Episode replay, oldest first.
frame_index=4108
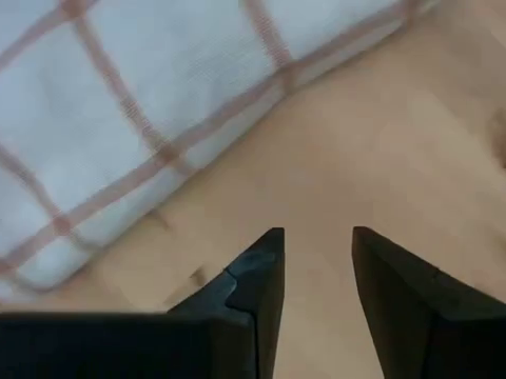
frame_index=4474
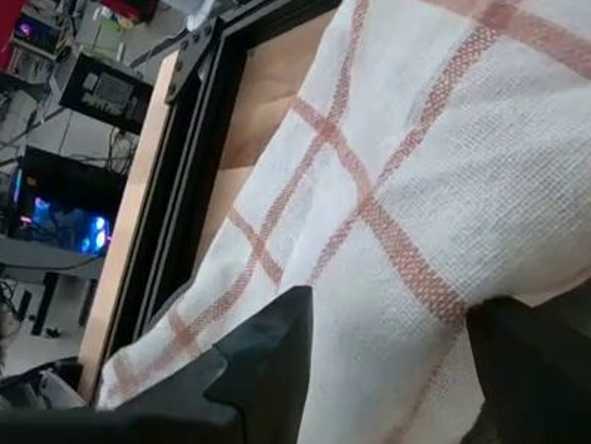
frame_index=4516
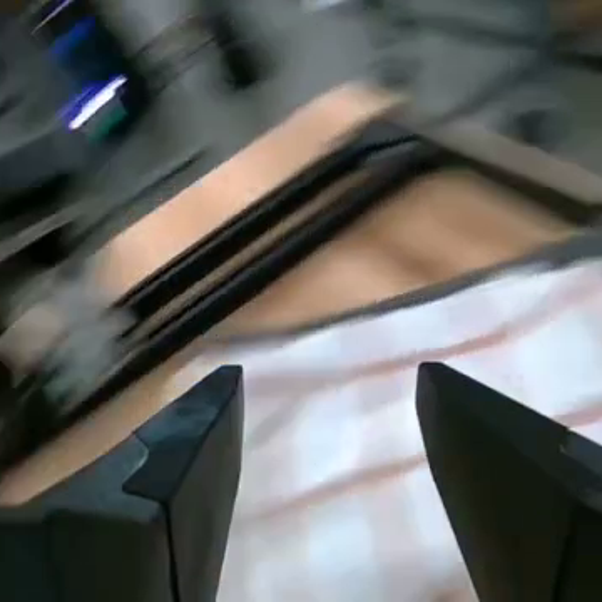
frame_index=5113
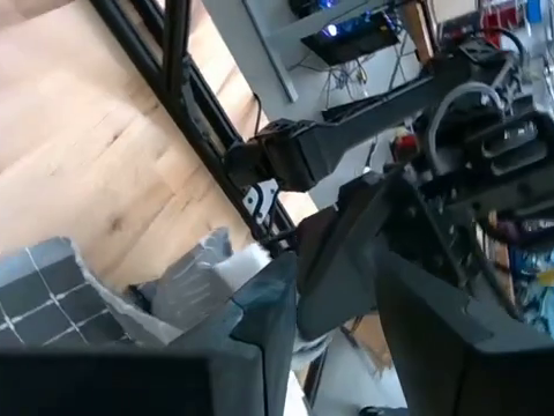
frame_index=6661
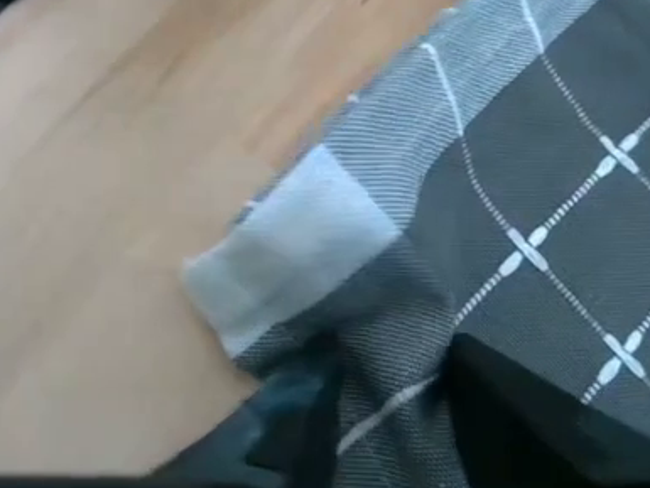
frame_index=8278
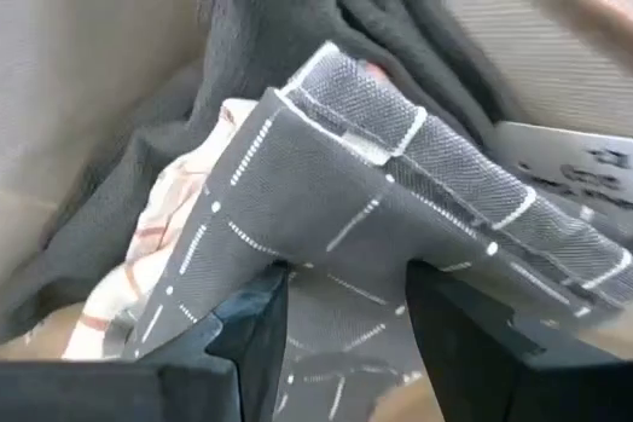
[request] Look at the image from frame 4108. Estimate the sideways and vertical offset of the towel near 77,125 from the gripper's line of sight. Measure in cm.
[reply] It needs 9.0 cm to the left and 3.3 cm up.
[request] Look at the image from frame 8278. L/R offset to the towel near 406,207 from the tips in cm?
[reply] 1.4 cm to the right, approximately.
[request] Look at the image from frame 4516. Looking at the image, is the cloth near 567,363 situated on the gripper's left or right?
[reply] The cloth near 567,363? right.
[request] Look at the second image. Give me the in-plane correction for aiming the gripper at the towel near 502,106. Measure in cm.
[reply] That's 2.5 cm to the right and 4.1 cm up.
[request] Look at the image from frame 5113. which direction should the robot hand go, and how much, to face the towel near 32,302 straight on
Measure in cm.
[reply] Move 22.8 cm to the left and 12.7 cm down to align with the towel near 32,302.
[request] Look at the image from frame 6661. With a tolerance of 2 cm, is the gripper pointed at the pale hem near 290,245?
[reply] no
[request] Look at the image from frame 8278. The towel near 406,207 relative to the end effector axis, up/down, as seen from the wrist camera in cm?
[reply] The towel near 406,207 is 2.5 cm up.
